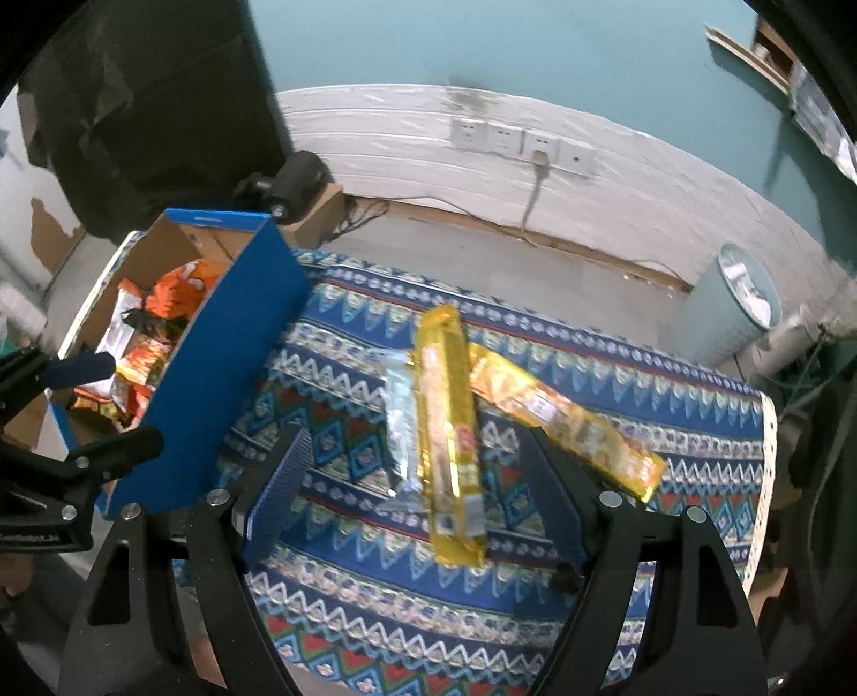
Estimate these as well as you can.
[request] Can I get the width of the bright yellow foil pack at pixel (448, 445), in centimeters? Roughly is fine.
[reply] That'd be about 5 cm.
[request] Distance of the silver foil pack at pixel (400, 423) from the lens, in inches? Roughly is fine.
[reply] Close to 11 in.
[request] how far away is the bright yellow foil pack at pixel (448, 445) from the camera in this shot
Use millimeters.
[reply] It's 241 mm away.
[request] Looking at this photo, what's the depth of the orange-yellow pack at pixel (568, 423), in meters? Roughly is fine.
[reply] Close to 0.26 m.
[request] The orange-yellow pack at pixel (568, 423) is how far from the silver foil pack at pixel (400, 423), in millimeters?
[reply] About 143 mm, straight-line.
